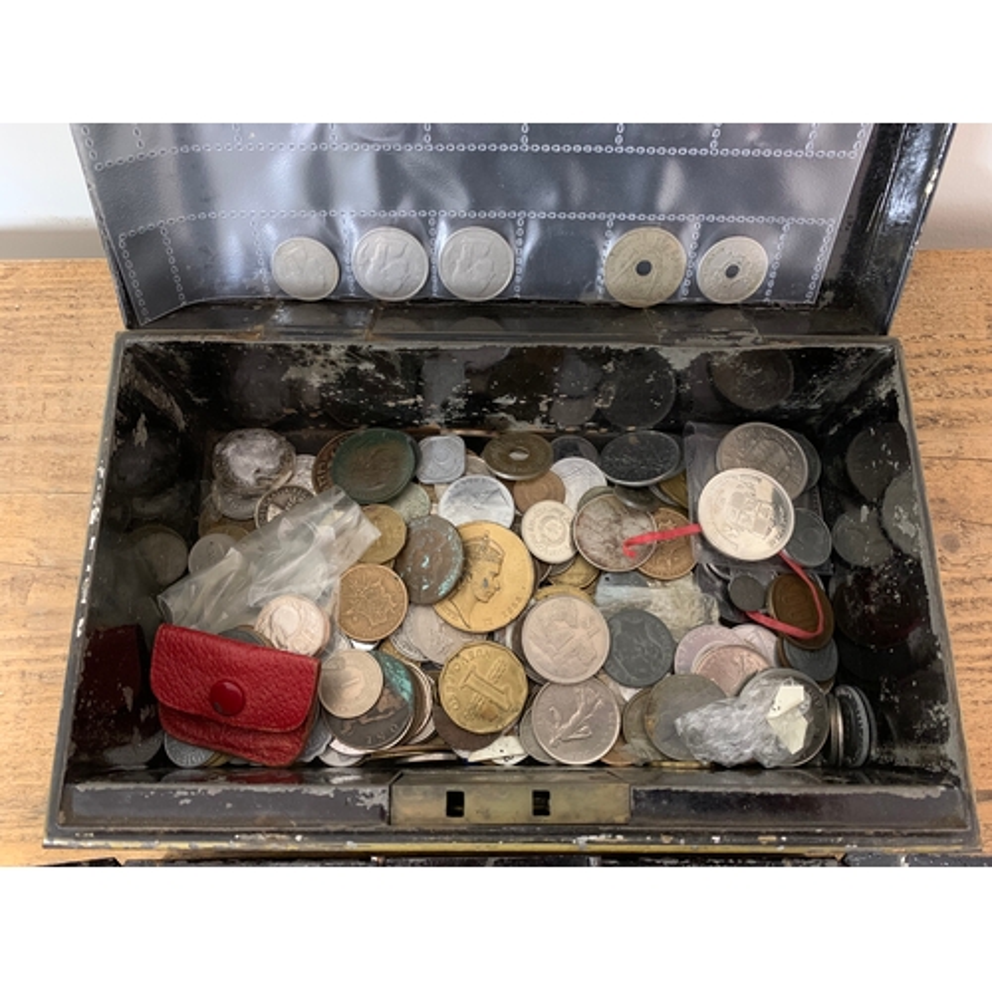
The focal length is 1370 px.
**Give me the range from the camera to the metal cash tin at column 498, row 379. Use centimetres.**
51.6

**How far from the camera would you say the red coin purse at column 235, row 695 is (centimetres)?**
48.7

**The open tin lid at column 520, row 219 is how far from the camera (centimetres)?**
48.5

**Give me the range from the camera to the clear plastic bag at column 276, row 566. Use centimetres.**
52.7

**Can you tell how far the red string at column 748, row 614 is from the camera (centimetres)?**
52.0

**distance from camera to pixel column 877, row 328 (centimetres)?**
49.3

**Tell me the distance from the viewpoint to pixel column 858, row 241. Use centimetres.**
49.2

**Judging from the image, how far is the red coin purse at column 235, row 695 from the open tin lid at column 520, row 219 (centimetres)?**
19.7

